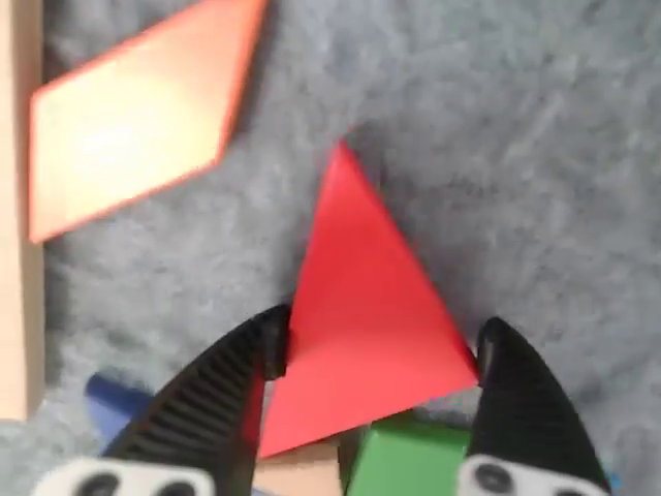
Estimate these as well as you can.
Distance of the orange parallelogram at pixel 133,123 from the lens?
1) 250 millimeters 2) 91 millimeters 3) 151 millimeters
2
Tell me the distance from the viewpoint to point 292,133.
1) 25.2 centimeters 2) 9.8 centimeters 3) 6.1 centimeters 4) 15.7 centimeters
2
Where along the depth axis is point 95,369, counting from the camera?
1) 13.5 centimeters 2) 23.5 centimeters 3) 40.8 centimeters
1
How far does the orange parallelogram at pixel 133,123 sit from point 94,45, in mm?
17 millimeters.
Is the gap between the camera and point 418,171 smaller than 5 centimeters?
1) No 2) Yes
1
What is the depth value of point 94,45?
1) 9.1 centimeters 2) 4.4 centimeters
1
